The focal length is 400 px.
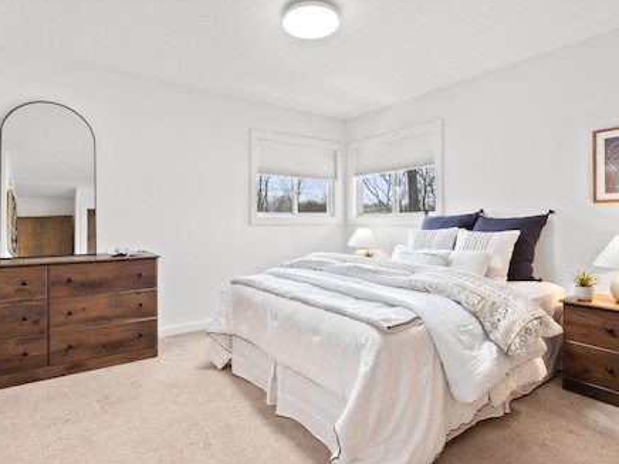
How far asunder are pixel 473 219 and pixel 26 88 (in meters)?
3.78

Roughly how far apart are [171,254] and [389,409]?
270 centimetres

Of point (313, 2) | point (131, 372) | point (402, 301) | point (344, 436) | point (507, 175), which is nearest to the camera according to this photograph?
point (344, 436)

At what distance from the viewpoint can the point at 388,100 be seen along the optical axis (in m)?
4.25

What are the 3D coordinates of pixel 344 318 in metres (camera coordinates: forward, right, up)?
(1.88, 0.16, -0.41)

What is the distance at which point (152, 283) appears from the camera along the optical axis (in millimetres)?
3131

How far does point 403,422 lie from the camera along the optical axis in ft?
5.32

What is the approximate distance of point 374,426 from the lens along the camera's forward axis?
5.20 feet

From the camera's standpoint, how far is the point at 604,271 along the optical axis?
2811 millimetres

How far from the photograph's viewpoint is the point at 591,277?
9.30ft

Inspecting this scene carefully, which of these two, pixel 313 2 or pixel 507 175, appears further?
pixel 507 175

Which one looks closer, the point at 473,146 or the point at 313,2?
the point at 313,2

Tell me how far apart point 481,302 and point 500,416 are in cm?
69

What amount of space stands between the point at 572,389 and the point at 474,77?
2615mm

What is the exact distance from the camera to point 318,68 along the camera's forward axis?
11.1ft

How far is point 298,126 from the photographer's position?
15.1ft

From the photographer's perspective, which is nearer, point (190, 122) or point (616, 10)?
point (616, 10)

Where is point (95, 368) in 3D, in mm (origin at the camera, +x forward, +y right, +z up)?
(2853, -1551, -987)

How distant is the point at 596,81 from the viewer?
9.29 ft

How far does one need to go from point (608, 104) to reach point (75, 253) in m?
4.13

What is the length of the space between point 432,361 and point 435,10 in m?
2.08

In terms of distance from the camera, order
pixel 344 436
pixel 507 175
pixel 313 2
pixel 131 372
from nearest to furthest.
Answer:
pixel 344 436 → pixel 313 2 → pixel 131 372 → pixel 507 175

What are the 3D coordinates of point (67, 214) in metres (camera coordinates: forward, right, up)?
(3.19, -1.98, 0.14)
